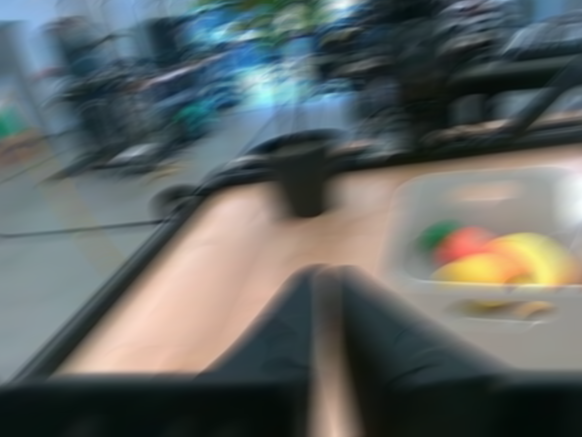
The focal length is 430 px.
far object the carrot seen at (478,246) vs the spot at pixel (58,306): The spot at pixel (58,306).
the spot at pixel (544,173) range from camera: 39 cm.
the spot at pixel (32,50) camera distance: 529 cm.
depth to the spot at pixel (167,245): 61 cm.
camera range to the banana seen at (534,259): 35 cm.
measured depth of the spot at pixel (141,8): 502 cm.
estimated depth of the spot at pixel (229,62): 539 cm.
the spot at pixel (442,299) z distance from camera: 28 cm.
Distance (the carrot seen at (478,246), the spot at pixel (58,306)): 235 cm.
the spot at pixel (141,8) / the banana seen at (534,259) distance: 567 cm.
